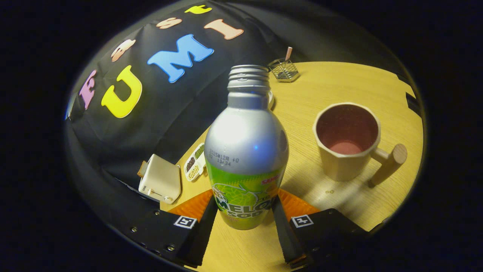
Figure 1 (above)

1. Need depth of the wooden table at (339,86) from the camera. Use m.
Roughly 0.28 metres.
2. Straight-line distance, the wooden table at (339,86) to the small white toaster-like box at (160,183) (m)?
Roughly 0.70 metres.
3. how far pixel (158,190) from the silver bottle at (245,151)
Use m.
Roughly 0.43 metres.
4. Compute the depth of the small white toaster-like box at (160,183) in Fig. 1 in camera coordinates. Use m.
Roughly 0.32 metres.
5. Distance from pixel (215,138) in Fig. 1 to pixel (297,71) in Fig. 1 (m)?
Roughly 0.55 metres.
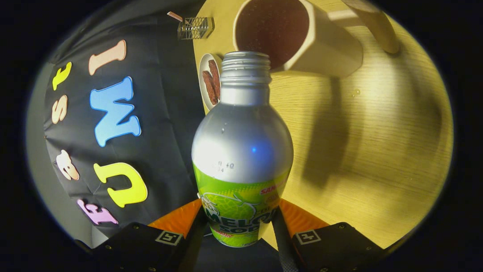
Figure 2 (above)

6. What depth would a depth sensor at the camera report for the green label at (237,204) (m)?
Roughly 0.08 metres.
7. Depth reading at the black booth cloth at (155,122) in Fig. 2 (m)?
Roughly 0.61 metres.
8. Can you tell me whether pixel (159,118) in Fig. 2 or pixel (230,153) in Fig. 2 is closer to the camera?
Pixel (230,153) in Fig. 2.
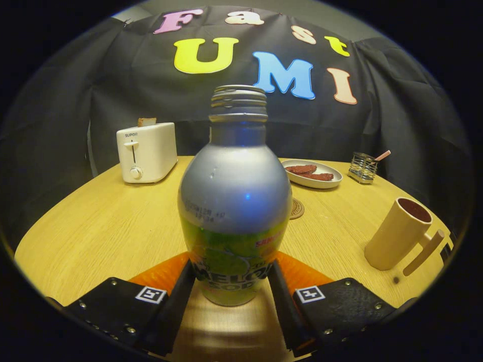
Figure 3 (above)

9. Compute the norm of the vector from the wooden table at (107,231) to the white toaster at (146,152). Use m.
Roughly 0.22 metres.
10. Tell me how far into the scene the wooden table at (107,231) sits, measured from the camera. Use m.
Roughly 0.20 metres.
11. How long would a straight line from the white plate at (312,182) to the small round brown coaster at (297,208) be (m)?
Roughly 0.12 metres.
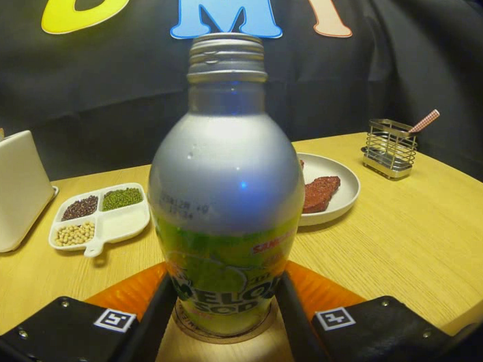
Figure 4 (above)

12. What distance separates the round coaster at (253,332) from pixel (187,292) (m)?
Roughly 0.08 metres.
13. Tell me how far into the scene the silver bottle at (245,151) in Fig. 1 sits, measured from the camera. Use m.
Roughly 0.07 metres.
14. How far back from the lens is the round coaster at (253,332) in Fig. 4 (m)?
Roughly 0.13 metres.
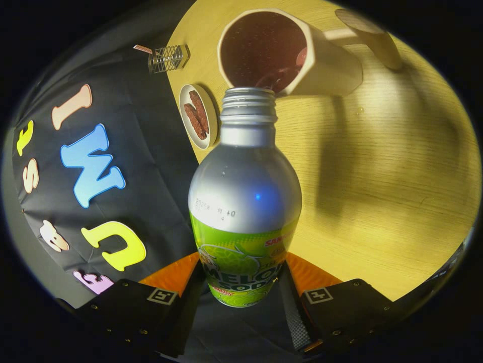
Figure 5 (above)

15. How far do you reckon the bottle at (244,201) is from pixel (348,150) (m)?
Roughly 0.18 metres.
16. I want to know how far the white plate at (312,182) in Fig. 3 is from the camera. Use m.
Roughly 0.38 metres.
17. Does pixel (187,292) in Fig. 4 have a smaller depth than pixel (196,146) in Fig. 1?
Yes.
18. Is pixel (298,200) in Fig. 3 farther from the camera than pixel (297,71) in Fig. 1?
No.
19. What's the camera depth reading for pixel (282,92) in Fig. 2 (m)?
Roughly 0.24 metres.
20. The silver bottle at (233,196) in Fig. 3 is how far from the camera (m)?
Roughly 0.07 metres.
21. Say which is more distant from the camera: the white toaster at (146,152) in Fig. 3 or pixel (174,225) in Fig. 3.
The white toaster at (146,152) in Fig. 3.
